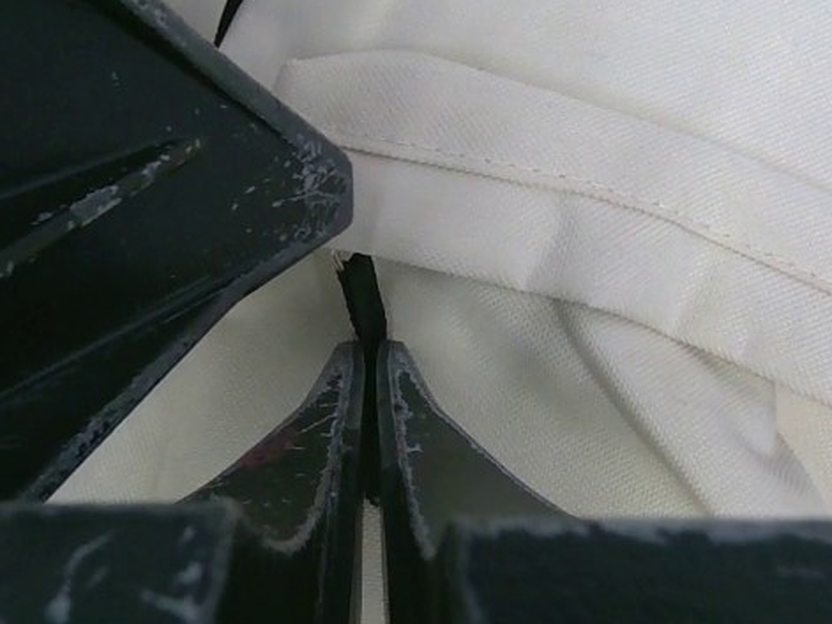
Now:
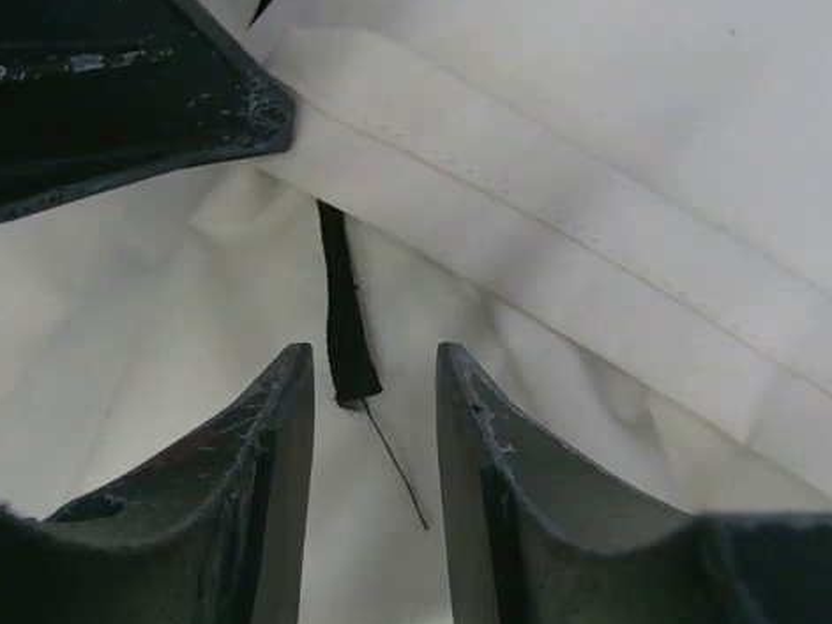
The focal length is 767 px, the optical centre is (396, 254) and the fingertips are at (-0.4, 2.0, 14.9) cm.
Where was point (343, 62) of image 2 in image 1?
[376, 93]
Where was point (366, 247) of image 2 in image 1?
[415, 291]
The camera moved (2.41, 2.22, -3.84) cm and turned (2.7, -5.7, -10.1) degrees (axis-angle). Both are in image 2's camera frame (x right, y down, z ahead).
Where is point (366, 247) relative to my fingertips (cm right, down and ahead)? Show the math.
Match in image 1: (415, 291)
Lens distortion: small
Without the rotation = (415, 291) rotated by (-2.7, 5.7, 10.1) degrees = (482, 337)
Disparity in x = 482 − 366 = 116 px
Pixels from centre = 482 − 396 = 86 px
Depth = (focal length × move right − pixels from centre × move ahead) ÷ disparity = (767 × 2.41 − 86 × (-3.84)) ÷ 116 = (1848.47 − (-330.24)) ÷ 116 = 2178.71 ÷ 116 = 18.8 cm
Right of the camera = (x − centre x) × depth ÷ focal length = (366 − 396) × 18.8 ÷ 767 = -0.7 cm
Down from the camera = (y − centre y) × depth ÷ focal length = (247 − 254) × 18.8 ÷ 767 = -0.2 cm
From the fingertips = (right, down, depth) − fingertips = (-0.7, -0.2, 18.8) − (-0.4, 2.0, 14.9) = (-0.3, -2.2, 3.9) cm
Between the fingers? no
